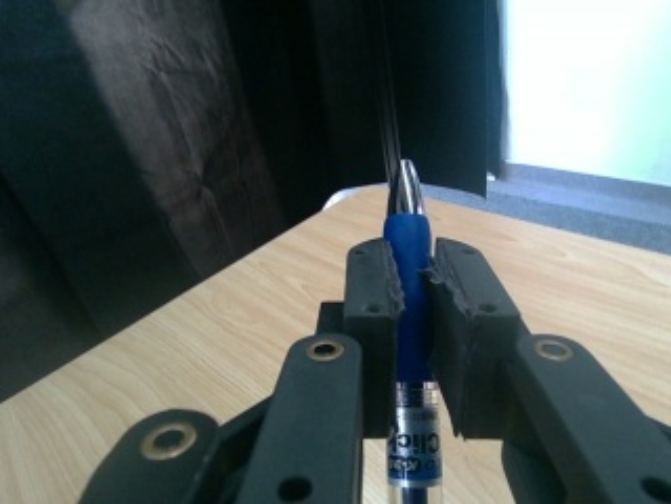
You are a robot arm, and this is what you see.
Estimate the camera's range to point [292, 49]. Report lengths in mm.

1292 mm

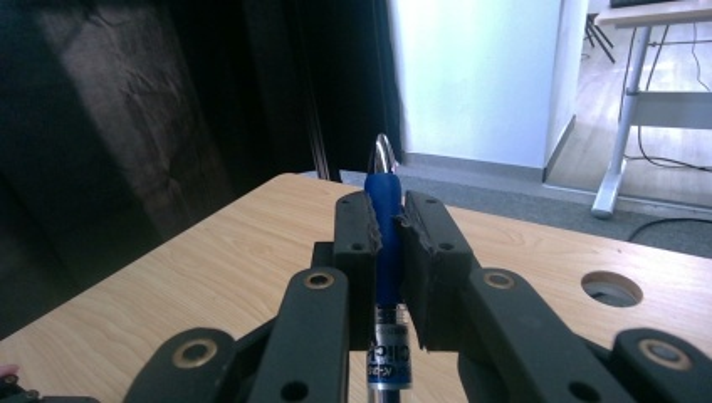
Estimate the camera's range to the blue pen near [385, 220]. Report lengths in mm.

97 mm

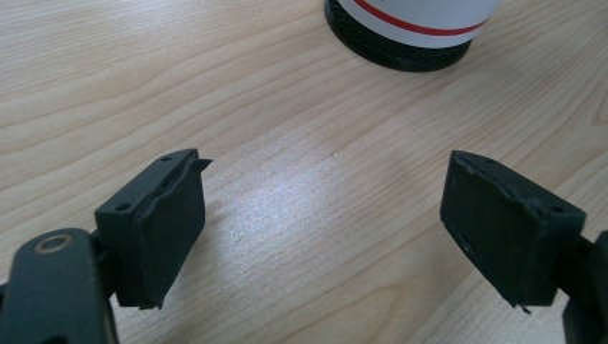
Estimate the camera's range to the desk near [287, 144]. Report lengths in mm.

128 mm

